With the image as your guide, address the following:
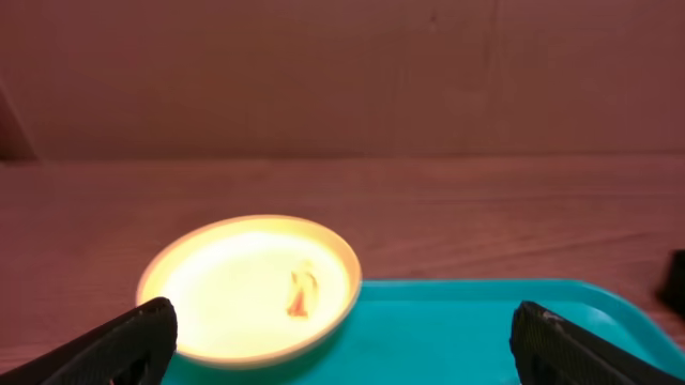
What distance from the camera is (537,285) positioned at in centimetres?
33.2

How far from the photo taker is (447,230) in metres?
0.435

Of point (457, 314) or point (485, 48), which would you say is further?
point (485, 48)

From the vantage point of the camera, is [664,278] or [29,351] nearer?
[29,351]

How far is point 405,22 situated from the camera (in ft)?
1.713

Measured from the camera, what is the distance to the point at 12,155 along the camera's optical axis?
0.619m

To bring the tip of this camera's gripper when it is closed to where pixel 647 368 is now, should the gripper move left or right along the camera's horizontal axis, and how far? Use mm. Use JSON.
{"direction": "right", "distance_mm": 54}

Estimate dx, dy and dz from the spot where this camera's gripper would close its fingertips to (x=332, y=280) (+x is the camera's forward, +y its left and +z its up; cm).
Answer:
(22.4, 1.0, -4.6)

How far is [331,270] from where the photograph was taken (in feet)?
1.086

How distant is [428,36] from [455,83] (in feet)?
0.299

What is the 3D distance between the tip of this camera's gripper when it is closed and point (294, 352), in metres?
0.171

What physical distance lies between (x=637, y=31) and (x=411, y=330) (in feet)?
2.041

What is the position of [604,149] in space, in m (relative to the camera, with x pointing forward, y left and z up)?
(0.671, -0.507, 0.087)

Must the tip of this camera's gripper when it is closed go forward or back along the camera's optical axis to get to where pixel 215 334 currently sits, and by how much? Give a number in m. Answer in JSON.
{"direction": "forward", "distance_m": 0.176}

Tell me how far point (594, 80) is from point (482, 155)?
0.222 m

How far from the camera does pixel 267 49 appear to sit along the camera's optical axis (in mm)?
533

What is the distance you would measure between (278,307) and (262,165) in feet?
1.092

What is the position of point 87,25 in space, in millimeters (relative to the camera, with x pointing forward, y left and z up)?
(511, 382, 250)

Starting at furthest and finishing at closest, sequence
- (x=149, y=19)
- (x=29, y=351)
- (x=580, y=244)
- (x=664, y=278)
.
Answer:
1. (x=149, y=19)
2. (x=580, y=244)
3. (x=664, y=278)
4. (x=29, y=351)

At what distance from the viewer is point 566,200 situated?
0.508 metres

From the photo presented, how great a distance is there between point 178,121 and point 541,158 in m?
0.654

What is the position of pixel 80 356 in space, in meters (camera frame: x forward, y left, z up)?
(0.062, 0.048, -0.030)

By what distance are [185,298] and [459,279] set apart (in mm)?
263

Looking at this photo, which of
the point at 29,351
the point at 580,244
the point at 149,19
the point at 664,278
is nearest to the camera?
the point at 29,351

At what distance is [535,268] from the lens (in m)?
0.374

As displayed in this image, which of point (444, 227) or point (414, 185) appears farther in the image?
point (414, 185)

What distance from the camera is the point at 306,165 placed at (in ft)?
1.933
